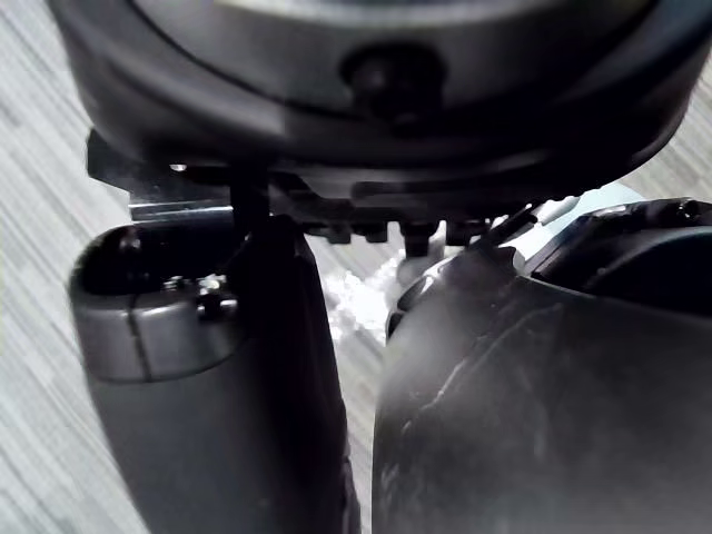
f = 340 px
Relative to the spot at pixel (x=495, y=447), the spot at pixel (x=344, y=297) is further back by 57.3 cm.
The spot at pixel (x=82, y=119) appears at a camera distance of 64.1 cm.
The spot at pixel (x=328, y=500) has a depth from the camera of 7.2 cm.
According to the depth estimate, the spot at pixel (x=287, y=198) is 6.3 cm from the camera.
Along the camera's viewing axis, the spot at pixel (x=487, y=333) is 10.9 cm out.
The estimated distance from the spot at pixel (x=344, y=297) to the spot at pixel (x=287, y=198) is 59.6 cm.
